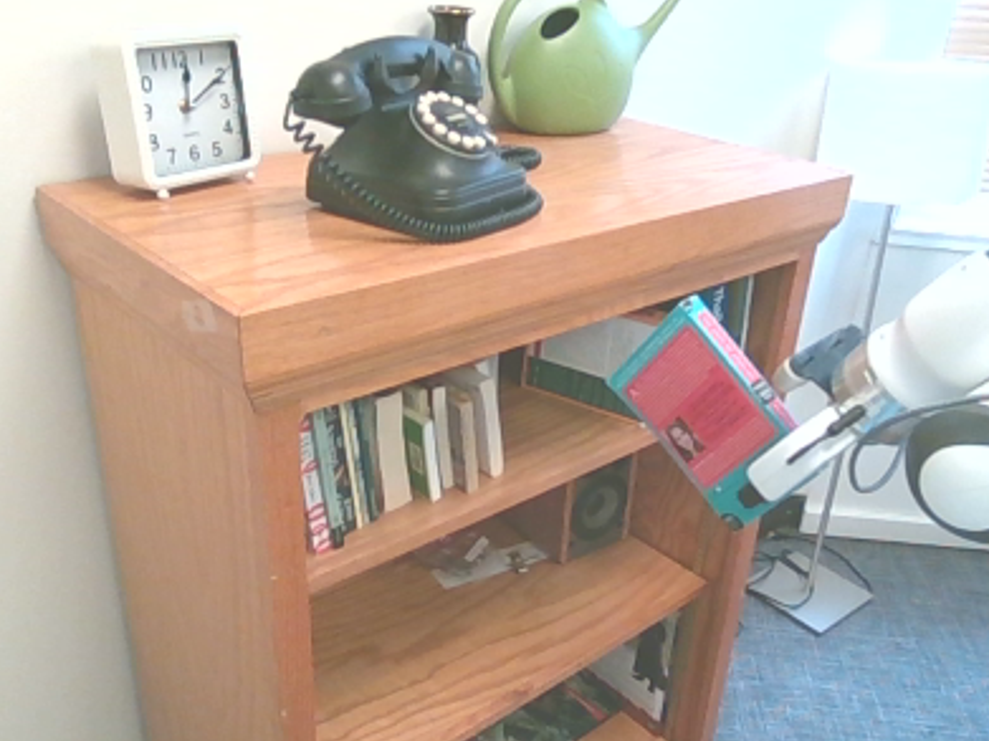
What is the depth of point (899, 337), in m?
0.778
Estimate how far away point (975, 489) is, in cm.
67.5
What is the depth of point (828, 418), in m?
0.827
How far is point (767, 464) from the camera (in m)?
0.834
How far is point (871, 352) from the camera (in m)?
0.803
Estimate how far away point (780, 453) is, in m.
0.824
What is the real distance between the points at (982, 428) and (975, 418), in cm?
1.0
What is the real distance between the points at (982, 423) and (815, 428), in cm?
15.4
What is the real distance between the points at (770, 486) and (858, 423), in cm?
8.6
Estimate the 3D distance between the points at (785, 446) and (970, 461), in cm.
16.4
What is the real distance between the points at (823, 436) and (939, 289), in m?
0.136
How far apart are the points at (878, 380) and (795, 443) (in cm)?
7.9
